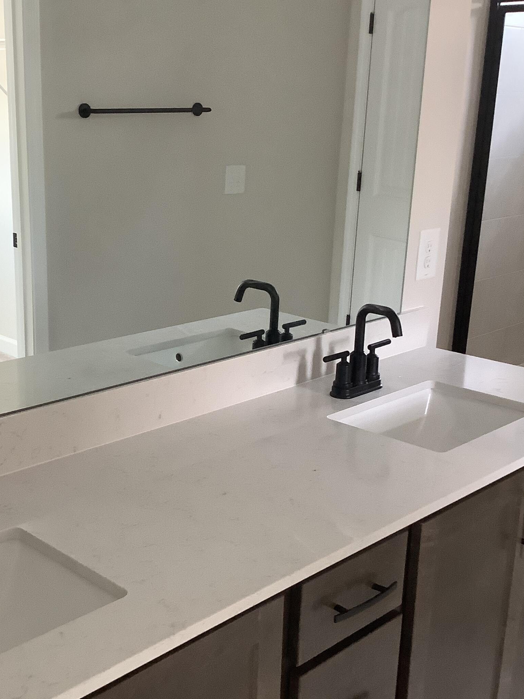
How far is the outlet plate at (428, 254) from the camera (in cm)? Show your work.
Edge pixels: (430, 229), (425, 279)
Physical size ≈ 12.7 cm
Size in the image = √((430 − 425)² + (279 − 229)²) = 50 px
Focal length ≈ 920 px
Depth = focal length × physical size / size in the image = 920 × 12.7 / 50 = 233.7 cm
